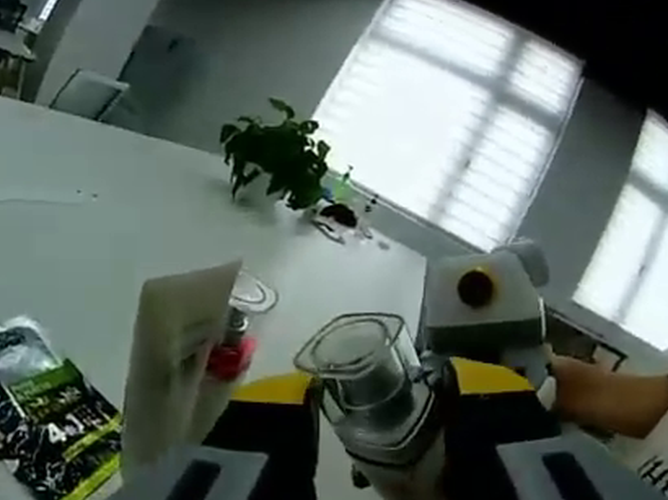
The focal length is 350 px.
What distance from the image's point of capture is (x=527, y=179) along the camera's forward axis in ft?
7.18

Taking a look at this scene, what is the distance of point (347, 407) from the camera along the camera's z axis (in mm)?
99

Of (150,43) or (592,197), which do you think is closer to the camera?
(592,197)

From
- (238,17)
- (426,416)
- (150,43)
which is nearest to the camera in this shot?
(426,416)

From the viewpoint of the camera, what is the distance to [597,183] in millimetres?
2008

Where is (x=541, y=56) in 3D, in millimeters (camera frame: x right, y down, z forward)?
(1605, -1495, 2021)

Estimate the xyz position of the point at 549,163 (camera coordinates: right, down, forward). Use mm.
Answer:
(1559, -597, 2091)

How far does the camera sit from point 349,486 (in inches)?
10.35

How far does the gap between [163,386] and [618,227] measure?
9.615 feet

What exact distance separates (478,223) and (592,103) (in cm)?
138.1

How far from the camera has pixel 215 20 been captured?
256.7cm

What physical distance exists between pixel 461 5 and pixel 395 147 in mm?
1356

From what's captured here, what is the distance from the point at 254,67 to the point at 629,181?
126.80 inches

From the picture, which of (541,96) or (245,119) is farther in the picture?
(541,96)

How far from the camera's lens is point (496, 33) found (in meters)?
2.09

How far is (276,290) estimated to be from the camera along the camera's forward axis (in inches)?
23.80

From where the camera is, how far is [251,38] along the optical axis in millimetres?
2508
